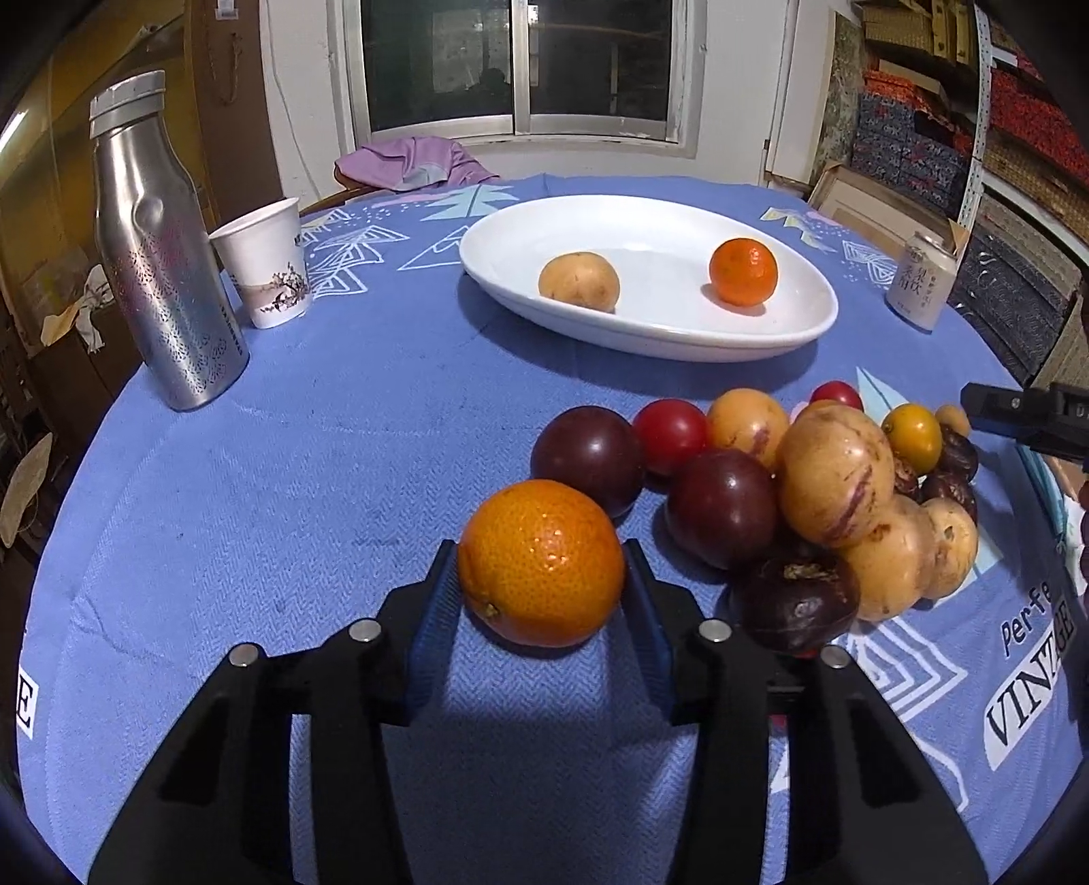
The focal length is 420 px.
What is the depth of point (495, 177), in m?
0.821
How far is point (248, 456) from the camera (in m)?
0.172
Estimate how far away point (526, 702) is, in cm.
10.8
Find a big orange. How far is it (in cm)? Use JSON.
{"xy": [542, 562], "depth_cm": 9.6}
